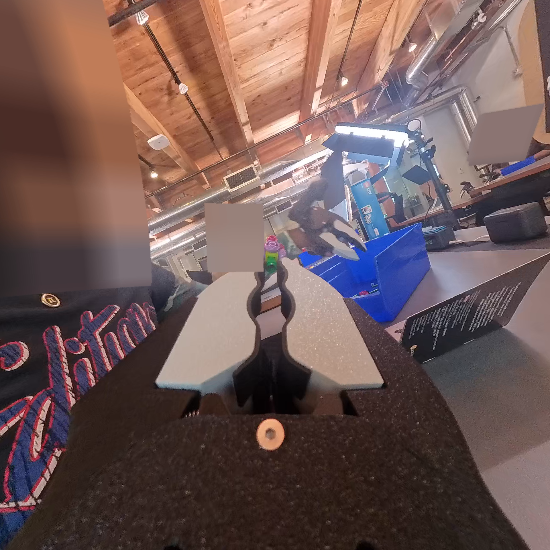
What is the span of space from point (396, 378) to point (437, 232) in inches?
27.35

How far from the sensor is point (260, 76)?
3.320 metres

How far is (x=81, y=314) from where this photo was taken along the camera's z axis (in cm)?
25.6

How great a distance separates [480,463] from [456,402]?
0.049 meters

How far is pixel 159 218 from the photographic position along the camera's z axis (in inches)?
190.98

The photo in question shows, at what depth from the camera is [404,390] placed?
6.3cm

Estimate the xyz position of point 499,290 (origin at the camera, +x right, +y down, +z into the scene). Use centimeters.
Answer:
(17.4, 1.2, 17.9)

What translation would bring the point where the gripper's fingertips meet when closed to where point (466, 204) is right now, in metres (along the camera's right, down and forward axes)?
(1.682, -0.610, 1.877)

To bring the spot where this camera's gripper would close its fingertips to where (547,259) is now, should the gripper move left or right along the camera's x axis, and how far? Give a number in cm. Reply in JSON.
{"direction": "right", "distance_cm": 20.3}

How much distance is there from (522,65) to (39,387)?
770 millimetres

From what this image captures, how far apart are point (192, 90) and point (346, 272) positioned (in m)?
3.692

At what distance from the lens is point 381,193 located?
423.0 cm

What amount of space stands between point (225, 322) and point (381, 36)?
5215mm

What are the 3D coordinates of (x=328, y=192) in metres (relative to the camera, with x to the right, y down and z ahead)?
(0.344, -0.531, 1.487)

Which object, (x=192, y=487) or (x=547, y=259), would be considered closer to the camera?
(x=192, y=487)

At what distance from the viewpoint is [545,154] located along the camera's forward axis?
87.80 inches

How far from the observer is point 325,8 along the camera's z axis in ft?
8.107

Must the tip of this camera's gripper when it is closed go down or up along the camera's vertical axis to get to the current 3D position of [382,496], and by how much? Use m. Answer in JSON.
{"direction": "down", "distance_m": 0.048}

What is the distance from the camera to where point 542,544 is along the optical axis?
0.097 metres

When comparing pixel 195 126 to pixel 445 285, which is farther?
pixel 195 126

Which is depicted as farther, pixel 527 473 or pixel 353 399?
pixel 527 473

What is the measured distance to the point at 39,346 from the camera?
0.207 meters

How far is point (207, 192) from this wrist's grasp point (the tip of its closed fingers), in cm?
513.1

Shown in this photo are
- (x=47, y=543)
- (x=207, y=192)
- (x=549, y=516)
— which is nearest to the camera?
(x=47, y=543)

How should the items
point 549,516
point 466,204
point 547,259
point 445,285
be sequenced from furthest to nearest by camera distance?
point 466,204
point 445,285
point 547,259
point 549,516

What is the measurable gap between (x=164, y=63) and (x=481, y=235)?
3520 mm

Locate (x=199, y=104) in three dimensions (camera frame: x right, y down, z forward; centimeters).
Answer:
(-109.5, -246.2, 333.6)
